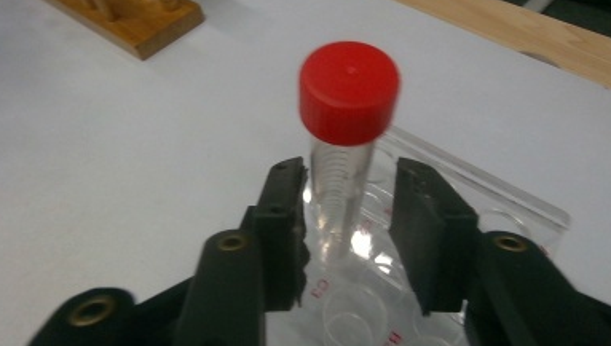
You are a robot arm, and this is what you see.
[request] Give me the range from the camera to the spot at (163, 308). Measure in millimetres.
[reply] 66 mm
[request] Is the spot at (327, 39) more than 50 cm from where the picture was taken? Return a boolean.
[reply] false
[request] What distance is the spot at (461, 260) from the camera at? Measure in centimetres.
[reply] 7.1 cm
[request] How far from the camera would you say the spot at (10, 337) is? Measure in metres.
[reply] 0.166 m
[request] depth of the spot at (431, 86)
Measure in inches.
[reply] 9.6 in
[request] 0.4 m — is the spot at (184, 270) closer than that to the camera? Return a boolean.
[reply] true
